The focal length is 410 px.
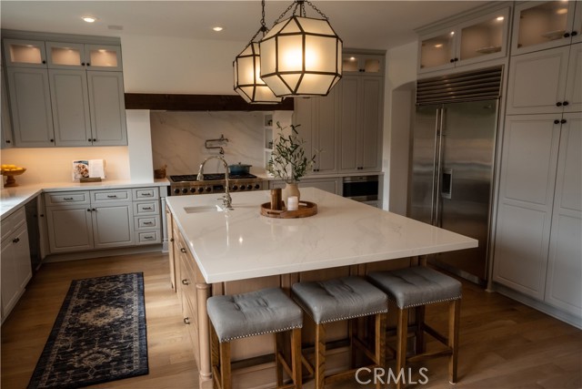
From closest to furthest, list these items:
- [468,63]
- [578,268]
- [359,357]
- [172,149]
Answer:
[359,357]
[578,268]
[468,63]
[172,149]

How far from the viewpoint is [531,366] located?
267 centimetres

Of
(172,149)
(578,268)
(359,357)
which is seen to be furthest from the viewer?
(172,149)

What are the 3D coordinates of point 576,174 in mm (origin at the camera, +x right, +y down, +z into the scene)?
(2131, -150, 3059)

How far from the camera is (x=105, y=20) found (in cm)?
406

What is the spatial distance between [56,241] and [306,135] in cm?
328

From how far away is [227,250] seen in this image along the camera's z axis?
2133mm

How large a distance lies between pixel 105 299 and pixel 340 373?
245 centimetres

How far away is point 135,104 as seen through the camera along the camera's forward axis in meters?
4.63

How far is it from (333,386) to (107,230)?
343cm

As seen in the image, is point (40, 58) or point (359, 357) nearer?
point (359, 357)

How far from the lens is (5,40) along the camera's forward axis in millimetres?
4402

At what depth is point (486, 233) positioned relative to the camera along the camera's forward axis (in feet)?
12.7

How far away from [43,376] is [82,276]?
6.15 ft

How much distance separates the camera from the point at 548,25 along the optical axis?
10.6ft

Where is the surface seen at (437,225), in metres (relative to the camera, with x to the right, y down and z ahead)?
(1.59, 0.33, 4.42)

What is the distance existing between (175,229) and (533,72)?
10.4ft

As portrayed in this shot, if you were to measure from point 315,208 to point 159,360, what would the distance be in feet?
4.91

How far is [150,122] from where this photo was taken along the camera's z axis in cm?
517

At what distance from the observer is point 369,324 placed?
256 cm

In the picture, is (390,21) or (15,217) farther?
(390,21)

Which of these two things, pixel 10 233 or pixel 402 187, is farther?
pixel 402 187

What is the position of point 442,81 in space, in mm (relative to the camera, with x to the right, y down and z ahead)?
(1578, -1175, 4266)
